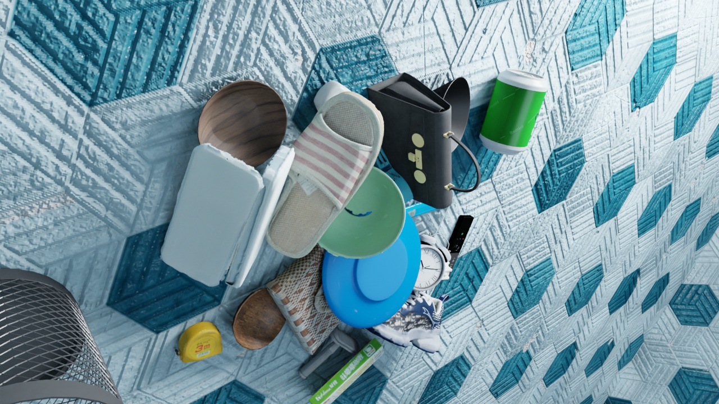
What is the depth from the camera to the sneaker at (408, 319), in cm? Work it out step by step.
Edges: (367, 329), (440, 329)
Physical span across the view ≈ 14.6 cm
Span in the image = 440 - 367 = 73 px
Focal length ≈ 520 px
Depth = focal length · physical span / span in the image = 520 · 14.6 / 73 = 104.0 cm
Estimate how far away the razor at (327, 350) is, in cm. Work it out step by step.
Edges: (343, 331), (302, 378)
Physical span across the view ≈ 11.8 cm
Span in the image = √((343 - 302)² + (378 - 331)²) = 62 px
Depth = focal length · physical span / span in the image = 520 · 11.8 / 62 = 99.0 cm
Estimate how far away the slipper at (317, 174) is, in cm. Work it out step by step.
Edges: (371, 102), (269, 245)
Physical span across the view ≈ 24.4 cm
Span in the image = √((371 - 269)² + (245 - 102)²) = 176 px
Depth = focal length · physical span / span in the image = 520 · 24.4 / 176 = 72.1 cm
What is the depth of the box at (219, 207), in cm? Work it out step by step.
Edges: (282, 145), (231, 285)
Physical span across the view ≈ 19.7 cm
Span in the image = √((282 - 231)² + (285 - 145)²) = 149 px
Depth = focal length · physical span / span in the image = 520 · 19.7 / 149 = 68.8 cm
